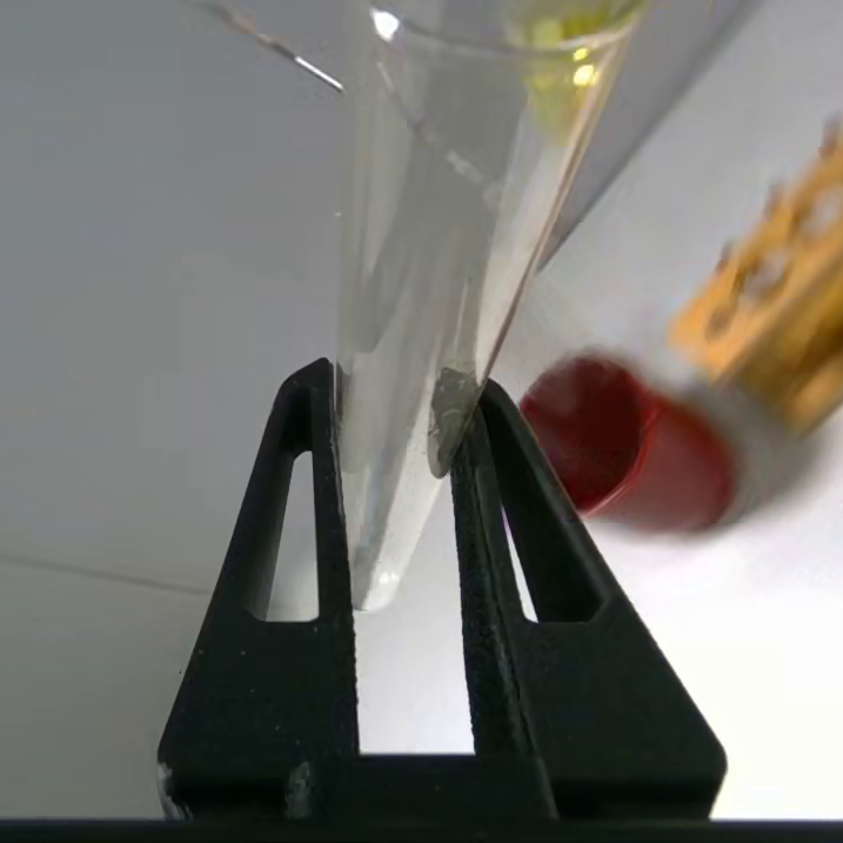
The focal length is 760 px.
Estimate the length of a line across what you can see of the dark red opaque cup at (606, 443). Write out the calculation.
Real size ≈ 11.3 cm
Edges: (528, 392), (721, 518)
Size in pixels = sqrt((721 - 528)^2 + (518 - 392)^2) = 230 px
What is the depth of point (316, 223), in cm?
47.4
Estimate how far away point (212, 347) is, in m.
0.51
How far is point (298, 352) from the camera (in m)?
0.53
